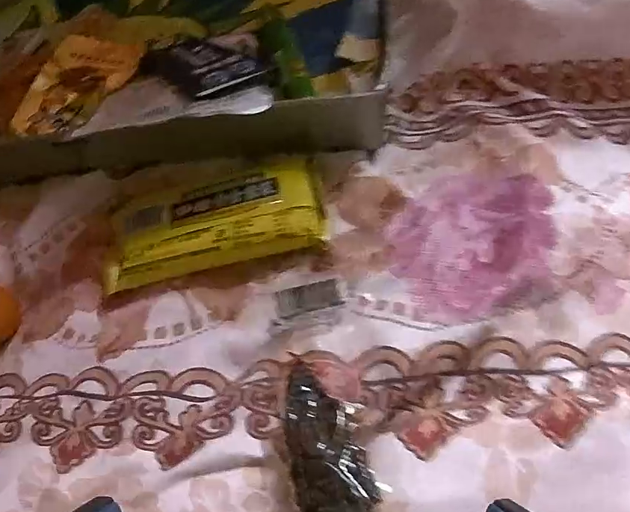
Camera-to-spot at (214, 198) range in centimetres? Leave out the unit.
26.4
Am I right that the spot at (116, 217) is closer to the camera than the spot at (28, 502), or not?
No
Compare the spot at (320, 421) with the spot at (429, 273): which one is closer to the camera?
spot at (320, 421)
